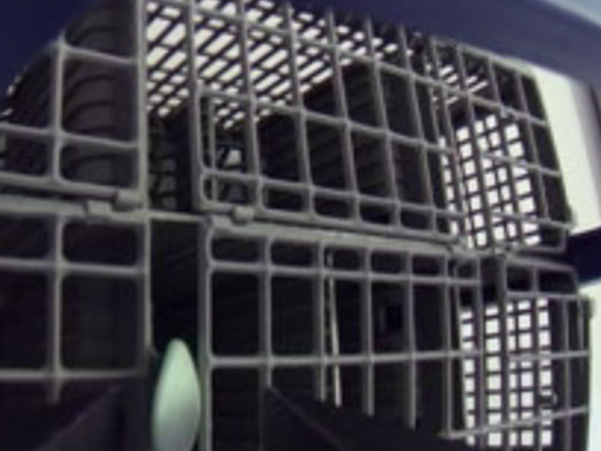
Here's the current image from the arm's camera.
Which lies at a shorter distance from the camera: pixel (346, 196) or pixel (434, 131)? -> pixel (346, 196)
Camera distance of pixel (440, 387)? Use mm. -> approx. 176 mm
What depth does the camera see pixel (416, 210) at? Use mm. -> approx. 179 mm
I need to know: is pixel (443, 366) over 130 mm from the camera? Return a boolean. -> true
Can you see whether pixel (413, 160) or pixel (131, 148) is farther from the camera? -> pixel (413, 160)
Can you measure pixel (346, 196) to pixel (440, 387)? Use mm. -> approx. 59 mm
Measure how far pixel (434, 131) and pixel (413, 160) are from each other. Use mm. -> approx. 16 mm
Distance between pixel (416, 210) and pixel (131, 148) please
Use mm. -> approx. 82 mm
